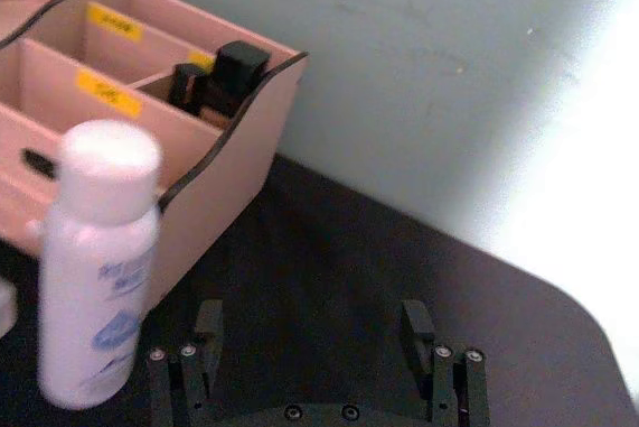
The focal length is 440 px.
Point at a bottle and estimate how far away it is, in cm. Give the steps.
Location: (101, 220)
Opposite edges: (41, 256), (148, 274)
Size in pixels = sqrt((148 - 41)^2 + (274 - 256)^2) = 109 px
Real size ≈ 4.2 cm
Distance from the camera = focal length * real size / size in pixels = 440 * 4.2 / 109 = 17.0 cm
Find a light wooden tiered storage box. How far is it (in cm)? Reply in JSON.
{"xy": [52, 43], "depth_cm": 32.1}
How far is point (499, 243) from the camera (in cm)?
46.8
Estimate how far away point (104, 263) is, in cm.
16.5
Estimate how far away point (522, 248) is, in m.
0.462
